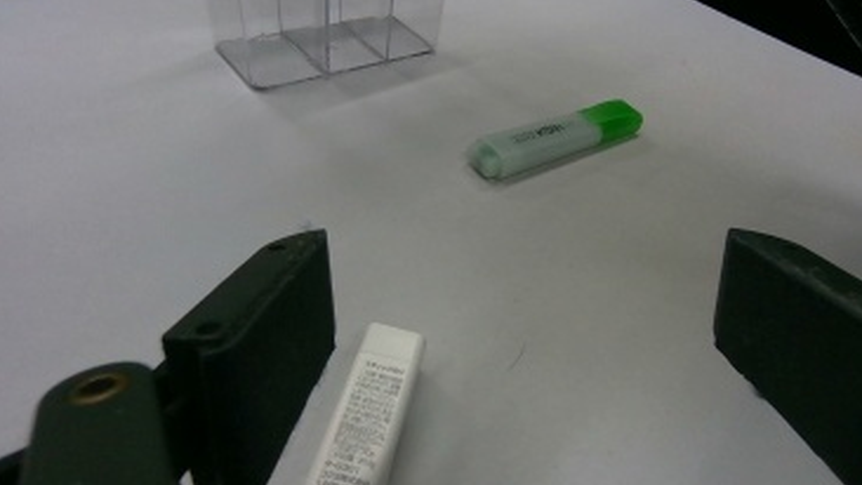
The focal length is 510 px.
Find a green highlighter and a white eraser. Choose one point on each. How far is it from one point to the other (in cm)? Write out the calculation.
Green highlighter: at (557, 140), depth ≈ 27.7 cm
White eraser: at (366, 427), depth ≈ 14.1 cm
Offset across the image ≈ 12.4 cm
Depth offset = 27.7 - 14.1 = 13.6 cm
Distance = sqrt(offset across the image^2 + depth offset^2) = sqrt(12.4^2 + 13.6^2) = 18.4 cm
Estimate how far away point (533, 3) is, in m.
0.448
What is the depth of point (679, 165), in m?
0.307
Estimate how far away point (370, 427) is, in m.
0.142
